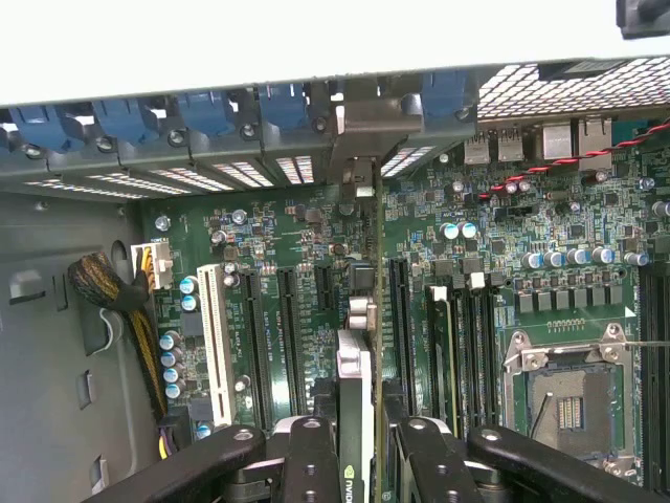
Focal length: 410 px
What's the depth of the motherboard @ <503, 240> in this frame (mm)?
Somewhere near 230 mm.
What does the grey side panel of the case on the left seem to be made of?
Metal
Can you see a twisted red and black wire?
Yes, at the upper right.
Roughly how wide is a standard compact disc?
A standard compact disc is about 12 centimetres across.
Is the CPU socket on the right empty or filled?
Empty
